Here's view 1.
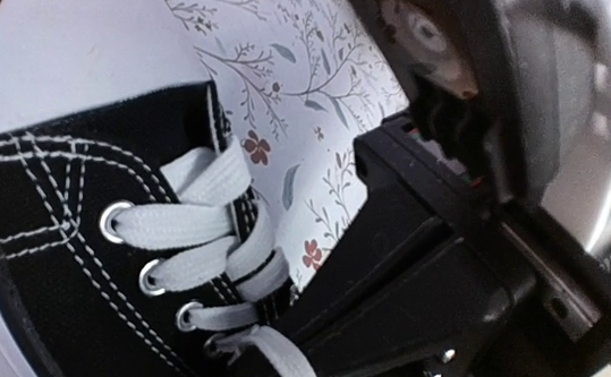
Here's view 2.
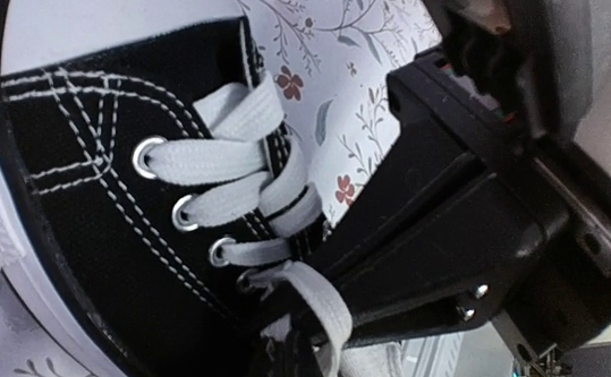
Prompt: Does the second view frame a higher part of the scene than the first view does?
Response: no

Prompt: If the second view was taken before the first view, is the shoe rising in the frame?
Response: no

